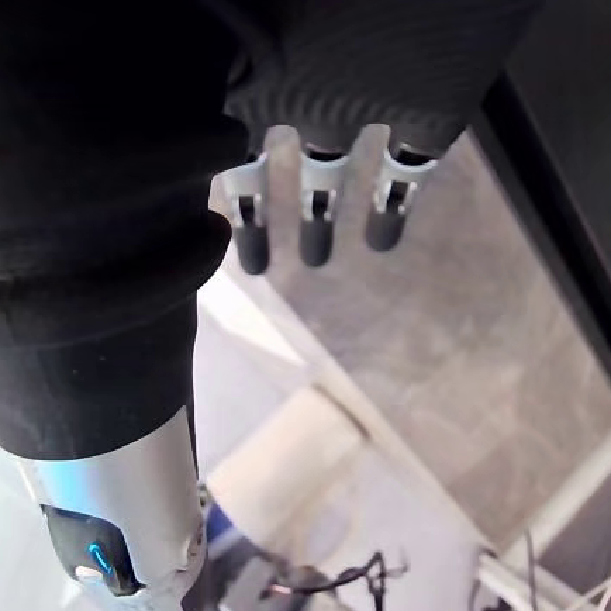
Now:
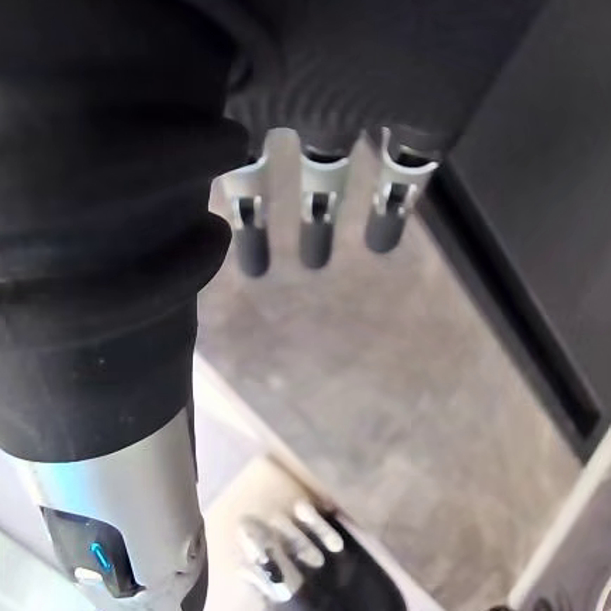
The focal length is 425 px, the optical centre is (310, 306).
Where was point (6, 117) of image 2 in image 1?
on the gripper
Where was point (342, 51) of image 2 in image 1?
on the gripper
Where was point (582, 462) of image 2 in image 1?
out of view
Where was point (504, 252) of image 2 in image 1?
[560, 180]
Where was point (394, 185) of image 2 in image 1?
on the gripper
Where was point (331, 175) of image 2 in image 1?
on the gripper
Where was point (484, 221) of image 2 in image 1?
[542, 146]
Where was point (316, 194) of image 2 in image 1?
on the gripper
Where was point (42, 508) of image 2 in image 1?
on the gripper
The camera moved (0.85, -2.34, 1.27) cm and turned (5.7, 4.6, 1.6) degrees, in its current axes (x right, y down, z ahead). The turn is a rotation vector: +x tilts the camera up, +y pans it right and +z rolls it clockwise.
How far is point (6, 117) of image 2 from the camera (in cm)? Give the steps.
Same point in image 1: it moves with the camera, so can't triangulate
Depth ≈ 3.7 cm
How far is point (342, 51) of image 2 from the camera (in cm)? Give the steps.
Same point in image 1: it moves with the camera, so can't triangulate
Depth ≈ 6.2 cm
